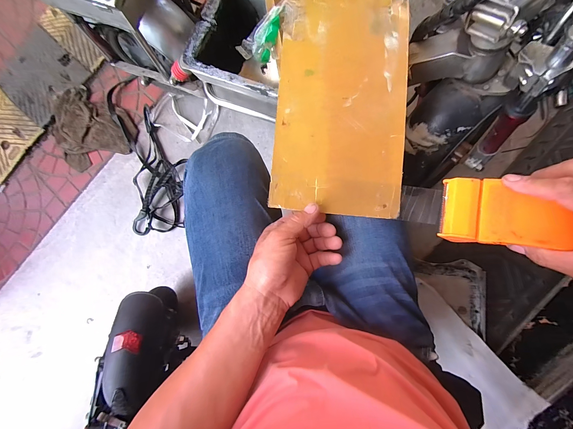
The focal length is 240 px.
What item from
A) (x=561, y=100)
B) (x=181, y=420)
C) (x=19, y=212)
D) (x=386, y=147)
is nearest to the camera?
(x=181, y=420)

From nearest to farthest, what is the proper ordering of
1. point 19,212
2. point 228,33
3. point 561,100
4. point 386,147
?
point 386,147
point 228,33
point 561,100
point 19,212

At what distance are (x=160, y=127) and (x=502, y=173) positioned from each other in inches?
40.56

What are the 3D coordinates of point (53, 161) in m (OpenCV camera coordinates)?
(-0.776, -0.179, 0.816)

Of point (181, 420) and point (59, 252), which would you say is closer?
point (181, 420)

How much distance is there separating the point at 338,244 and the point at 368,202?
69 millimetres

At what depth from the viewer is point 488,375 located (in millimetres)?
606

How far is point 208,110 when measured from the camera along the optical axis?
29.35 inches

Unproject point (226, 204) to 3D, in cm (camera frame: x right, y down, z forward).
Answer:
(-8.1, -1.4, 32.7)

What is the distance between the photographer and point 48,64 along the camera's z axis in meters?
0.821

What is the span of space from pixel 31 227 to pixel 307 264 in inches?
37.90

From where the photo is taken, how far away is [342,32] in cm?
34.4

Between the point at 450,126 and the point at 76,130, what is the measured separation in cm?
102.8

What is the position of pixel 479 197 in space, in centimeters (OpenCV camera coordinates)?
(22.4, -1.9, 28.3)

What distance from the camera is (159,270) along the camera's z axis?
758 millimetres

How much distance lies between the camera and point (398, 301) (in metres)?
0.348

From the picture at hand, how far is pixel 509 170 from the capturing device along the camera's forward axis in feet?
2.314

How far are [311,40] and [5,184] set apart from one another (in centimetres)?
112.3

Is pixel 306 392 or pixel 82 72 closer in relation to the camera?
pixel 306 392

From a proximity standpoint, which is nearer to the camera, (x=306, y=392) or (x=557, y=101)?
(x=306, y=392)

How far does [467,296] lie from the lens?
0.658m

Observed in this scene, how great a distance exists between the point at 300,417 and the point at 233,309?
125 mm

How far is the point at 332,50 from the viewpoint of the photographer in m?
0.343
